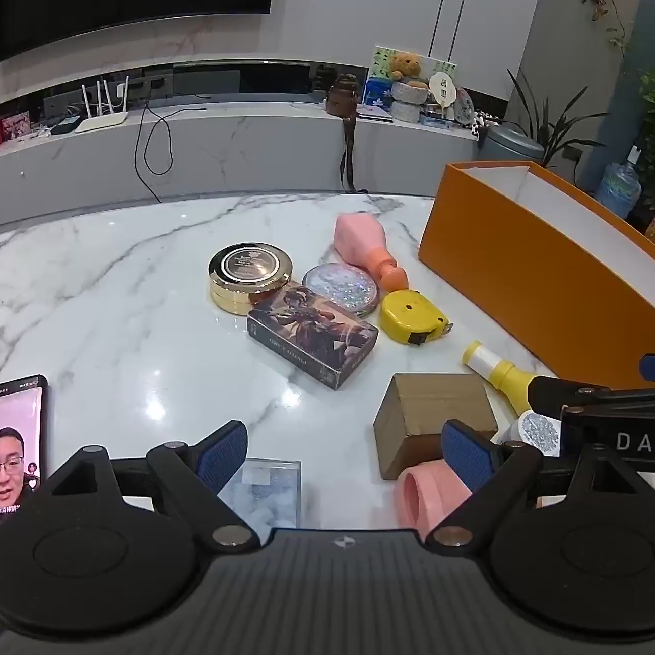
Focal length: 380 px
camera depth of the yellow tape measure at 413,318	30.4 cm.
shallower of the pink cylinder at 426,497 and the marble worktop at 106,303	The pink cylinder.
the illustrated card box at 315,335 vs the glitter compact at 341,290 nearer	The illustrated card box.
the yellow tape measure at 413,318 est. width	5.4 cm.
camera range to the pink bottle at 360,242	34.5 cm.
